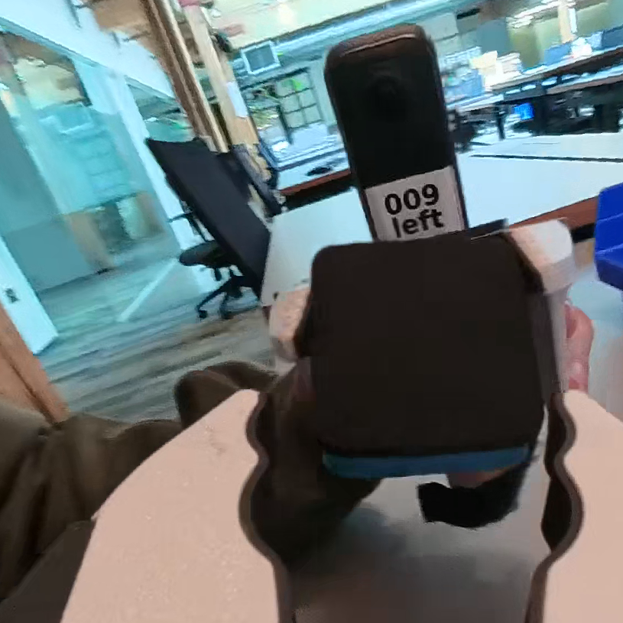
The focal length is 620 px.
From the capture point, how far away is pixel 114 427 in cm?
41.5

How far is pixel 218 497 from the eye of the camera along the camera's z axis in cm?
9.4

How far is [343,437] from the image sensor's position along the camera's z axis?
0.12m

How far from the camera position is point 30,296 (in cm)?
547.5

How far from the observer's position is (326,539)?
0.36 m

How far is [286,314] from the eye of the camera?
16.6 cm

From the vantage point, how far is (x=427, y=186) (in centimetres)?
27.7
